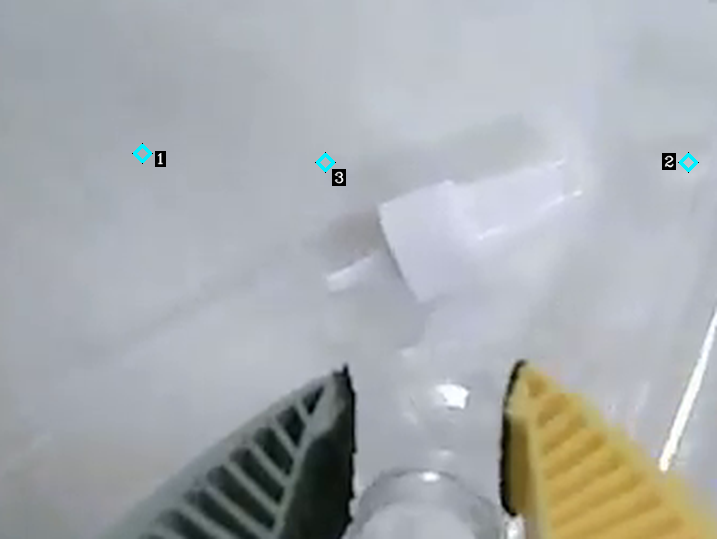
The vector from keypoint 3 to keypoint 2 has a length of 2.9 in.
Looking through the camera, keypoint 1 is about 8.3 in away.
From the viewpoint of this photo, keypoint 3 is 8.1 in away.
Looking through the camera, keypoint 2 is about 7.7 in away.
